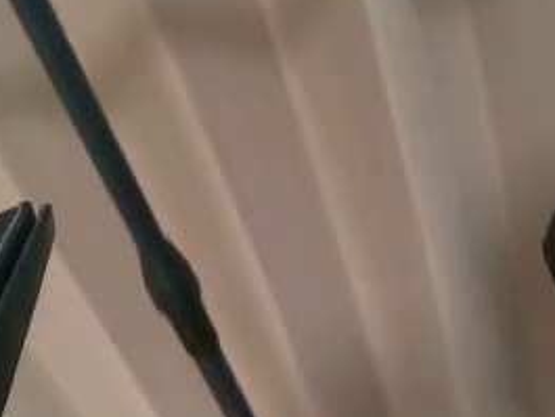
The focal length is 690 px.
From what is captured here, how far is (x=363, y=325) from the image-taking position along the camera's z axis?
2.383 feet

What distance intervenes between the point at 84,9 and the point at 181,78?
93mm

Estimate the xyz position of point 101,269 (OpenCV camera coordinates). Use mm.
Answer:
(-173, 60, 661)

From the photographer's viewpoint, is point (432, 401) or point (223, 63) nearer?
point (223, 63)

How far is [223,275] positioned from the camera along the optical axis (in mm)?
677

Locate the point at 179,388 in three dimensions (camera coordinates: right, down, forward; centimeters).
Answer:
(-11.1, 20.2, 74.9)

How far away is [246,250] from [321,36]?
217mm

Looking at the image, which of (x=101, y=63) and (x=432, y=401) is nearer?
(x=101, y=63)

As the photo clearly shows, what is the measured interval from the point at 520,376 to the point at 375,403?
17.9 cm

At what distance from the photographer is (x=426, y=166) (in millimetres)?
665

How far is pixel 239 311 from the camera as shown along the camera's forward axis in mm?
706

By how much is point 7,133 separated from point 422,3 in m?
0.37

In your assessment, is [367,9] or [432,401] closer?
[367,9]

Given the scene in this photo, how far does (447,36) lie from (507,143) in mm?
126

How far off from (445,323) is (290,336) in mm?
171

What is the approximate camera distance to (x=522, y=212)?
0.70m

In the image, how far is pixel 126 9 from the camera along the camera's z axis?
54.0cm

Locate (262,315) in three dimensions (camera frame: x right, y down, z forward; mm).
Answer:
(-16, 112, 711)

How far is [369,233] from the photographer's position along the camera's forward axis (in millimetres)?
668

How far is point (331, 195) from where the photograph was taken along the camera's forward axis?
0.64 meters

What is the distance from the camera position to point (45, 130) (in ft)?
1.92
